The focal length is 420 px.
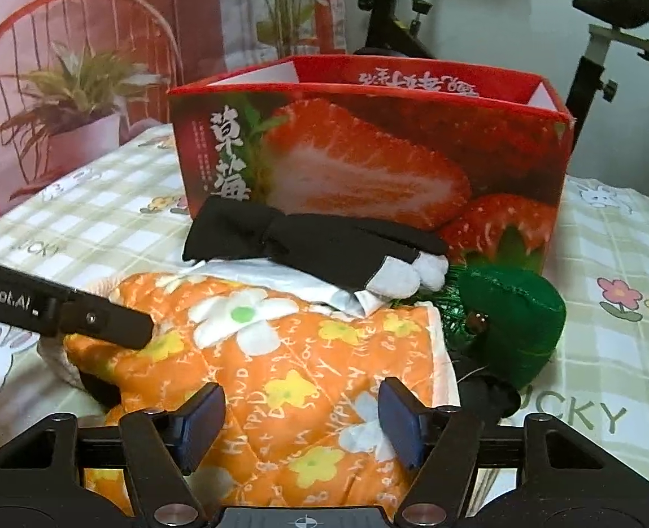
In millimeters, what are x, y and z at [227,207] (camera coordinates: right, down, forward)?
(-75, -44, 319)

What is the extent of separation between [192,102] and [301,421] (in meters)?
0.267

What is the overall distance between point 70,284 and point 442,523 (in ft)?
1.156

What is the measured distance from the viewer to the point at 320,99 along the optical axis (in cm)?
26.9

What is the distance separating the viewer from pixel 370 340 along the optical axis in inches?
7.33

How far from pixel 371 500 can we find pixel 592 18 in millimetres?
1338

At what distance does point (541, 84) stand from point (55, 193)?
619 millimetres

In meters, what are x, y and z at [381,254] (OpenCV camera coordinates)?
(0.034, -0.006, 0.255)

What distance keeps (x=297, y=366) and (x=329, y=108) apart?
0.178m

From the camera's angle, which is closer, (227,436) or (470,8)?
(227,436)

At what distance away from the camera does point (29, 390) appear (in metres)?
0.213

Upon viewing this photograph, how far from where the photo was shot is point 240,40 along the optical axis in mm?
812

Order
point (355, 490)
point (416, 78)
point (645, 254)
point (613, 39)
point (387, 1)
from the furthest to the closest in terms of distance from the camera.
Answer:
point (387, 1)
point (613, 39)
point (416, 78)
point (645, 254)
point (355, 490)

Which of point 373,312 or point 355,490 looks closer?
point 355,490

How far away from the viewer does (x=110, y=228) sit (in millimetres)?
393

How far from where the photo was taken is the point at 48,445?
0.070 m

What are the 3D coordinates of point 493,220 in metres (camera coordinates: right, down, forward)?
(0.111, -0.029, 0.262)

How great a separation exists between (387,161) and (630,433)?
0.732 feet

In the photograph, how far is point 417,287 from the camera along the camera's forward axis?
22.5cm

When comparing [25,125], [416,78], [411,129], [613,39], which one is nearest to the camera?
[411,129]

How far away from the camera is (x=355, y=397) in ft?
0.529

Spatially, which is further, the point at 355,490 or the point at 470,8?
the point at 470,8

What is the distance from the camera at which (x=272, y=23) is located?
0.852 m
